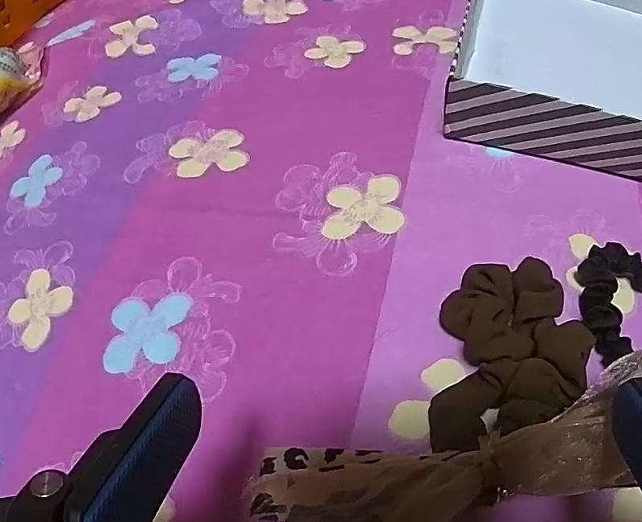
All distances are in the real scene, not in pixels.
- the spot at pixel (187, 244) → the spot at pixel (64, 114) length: 17 centimetres.
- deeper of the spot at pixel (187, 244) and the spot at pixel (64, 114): The spot at pixel (64, 114).
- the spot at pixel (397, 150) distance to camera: 24 centimetres.
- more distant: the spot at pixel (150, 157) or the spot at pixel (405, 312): The spot at pixel (150, 157).
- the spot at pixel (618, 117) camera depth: 19 centimetres.
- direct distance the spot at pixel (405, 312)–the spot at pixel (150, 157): 16 centimetres.
